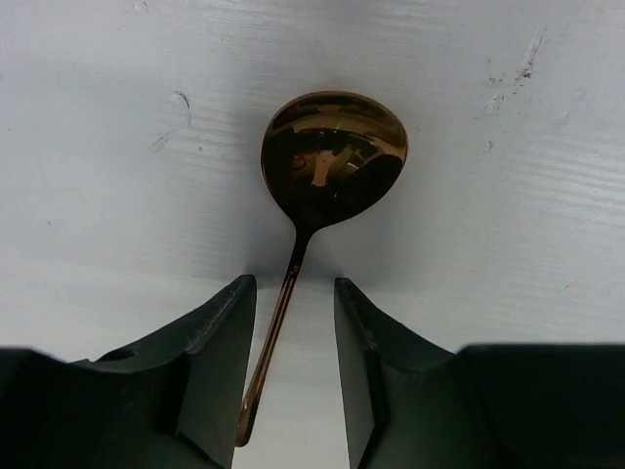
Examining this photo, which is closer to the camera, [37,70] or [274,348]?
[37,70]

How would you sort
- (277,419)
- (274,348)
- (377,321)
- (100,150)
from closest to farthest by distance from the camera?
(377,321)
(100,150)
(274,348)
(277,419)

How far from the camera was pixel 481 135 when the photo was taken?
11.3cm

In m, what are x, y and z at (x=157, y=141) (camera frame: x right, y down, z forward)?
(-0.047, -0.031, 0.117)

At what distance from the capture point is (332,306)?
15.5cm

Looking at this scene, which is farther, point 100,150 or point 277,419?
point 277,419

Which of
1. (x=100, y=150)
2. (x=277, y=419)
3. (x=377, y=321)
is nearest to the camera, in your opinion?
(x=377, y=321)

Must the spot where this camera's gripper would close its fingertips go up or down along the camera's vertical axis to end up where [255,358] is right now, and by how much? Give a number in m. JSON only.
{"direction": "down", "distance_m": 0.037}

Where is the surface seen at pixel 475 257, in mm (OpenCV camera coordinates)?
(60, 6, 138)

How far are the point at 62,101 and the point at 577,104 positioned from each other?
149 mm

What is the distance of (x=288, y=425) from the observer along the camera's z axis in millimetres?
208

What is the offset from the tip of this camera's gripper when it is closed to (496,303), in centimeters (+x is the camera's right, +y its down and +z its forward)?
(8.0, 0.8, 0.1)

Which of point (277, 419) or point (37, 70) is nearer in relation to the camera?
point (37, 70)

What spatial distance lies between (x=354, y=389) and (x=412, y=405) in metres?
0.04

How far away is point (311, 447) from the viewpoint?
0.725 feet

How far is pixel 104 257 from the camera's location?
145 mm

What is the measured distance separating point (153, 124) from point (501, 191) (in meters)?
0.11

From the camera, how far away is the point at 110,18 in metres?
0.10

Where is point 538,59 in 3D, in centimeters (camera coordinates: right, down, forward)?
(6.1, -4.8, 10.0)

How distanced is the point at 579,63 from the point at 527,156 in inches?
1.06

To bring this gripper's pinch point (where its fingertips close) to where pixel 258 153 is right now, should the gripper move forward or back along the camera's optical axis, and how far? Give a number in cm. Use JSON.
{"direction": "back", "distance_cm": 3.1}

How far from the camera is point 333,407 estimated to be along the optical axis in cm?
19.6

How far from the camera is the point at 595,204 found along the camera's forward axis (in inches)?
4.87

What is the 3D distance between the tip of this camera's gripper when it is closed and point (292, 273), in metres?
0.006

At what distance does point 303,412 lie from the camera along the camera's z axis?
0.657 ft

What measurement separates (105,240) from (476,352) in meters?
0.14

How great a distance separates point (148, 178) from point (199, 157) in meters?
0.02
